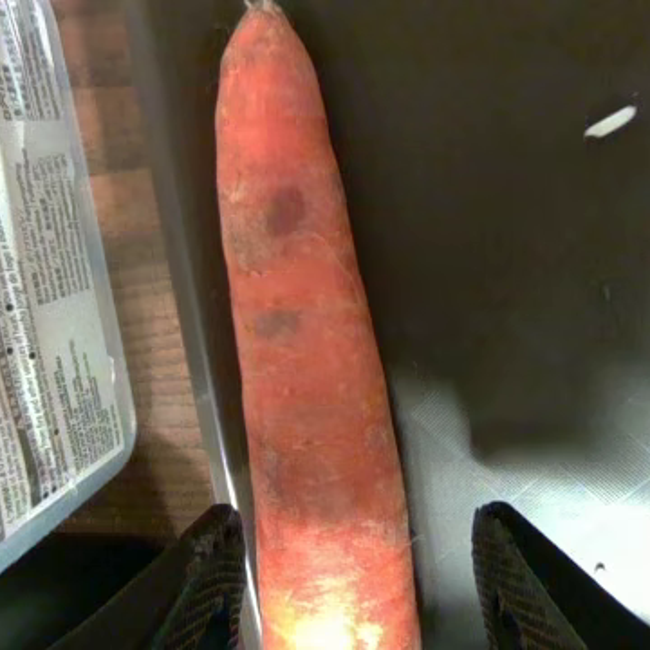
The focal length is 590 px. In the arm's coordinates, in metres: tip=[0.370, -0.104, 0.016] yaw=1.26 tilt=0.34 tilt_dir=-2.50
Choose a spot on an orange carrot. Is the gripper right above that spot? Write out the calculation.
Orange carrot: at (336, 569)
Spot straight below the gripper: (352, 533)
Error right in the image ~ -0.001 m
Error up in the image ~ -0.006 m
Image right, in the arm's axes = (cos(yaw), sin(yaw)) = (cos(1.26), sin(1.26)) = (0.306, 0.952)
Image up, in the arm's axes = (-sin(yaw), cos(yaw)) = (-0.952, 0.306)
Move = error right * image right + error up * image up = -0.001 * (0.306, 0.952) + (-0.006) * (-0.952, 0.306) = (0.005, -0.003) m
Target = tip + move = (0.370, -0.104) + (0.005, -0.003) = (0.375, -0.107) m
Length of the move = sqrt(0.005**2 + (-0.003)**2) = 0.006 m
Lined up (within 0.02 m)? 0.006 < 0.02, so yes
